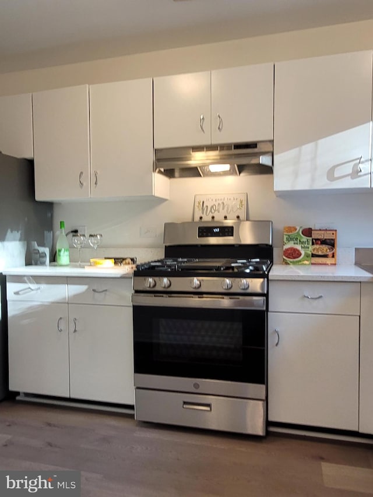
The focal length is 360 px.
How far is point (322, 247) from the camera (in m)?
2.31
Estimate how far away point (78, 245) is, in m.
2.71
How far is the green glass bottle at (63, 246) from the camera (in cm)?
266.6
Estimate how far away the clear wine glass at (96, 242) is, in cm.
270.9
